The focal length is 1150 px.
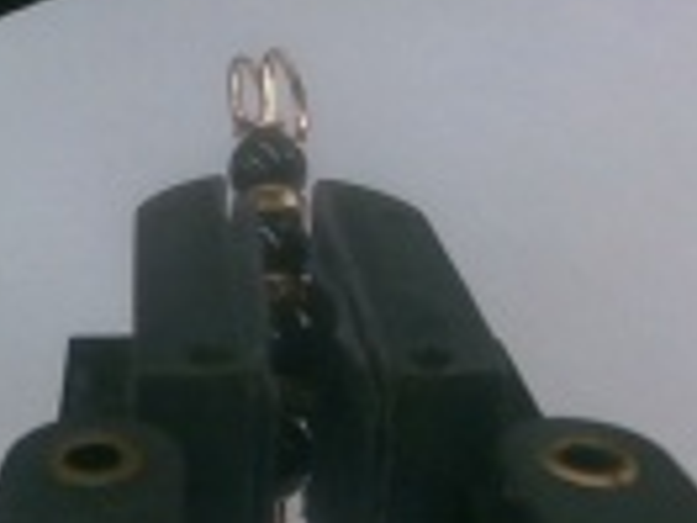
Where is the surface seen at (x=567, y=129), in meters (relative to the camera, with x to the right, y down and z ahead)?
(0.055, -0.034, 0.305)

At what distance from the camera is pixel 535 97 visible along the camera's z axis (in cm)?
31.5

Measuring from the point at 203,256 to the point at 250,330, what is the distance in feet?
0.039

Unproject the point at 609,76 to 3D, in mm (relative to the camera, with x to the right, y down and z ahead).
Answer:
(69, -50, 322)

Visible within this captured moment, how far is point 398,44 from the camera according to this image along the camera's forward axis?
34.1 cm

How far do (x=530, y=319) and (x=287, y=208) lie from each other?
6.38 inches

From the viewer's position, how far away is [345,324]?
3.39 inches

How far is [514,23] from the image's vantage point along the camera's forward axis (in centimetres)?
34.5

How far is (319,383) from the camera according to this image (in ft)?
0.295

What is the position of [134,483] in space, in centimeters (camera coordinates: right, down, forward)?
(-1.2, 1.3, 6.5)

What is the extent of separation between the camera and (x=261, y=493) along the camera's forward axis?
7.8cm

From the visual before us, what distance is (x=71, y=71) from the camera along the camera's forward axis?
342 millimetres

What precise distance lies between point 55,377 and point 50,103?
11.2 centimetres

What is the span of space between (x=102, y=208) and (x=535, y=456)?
0.232 meters

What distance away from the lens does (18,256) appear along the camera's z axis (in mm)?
278

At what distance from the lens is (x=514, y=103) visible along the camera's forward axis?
12.38 inches

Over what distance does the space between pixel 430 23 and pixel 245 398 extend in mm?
286
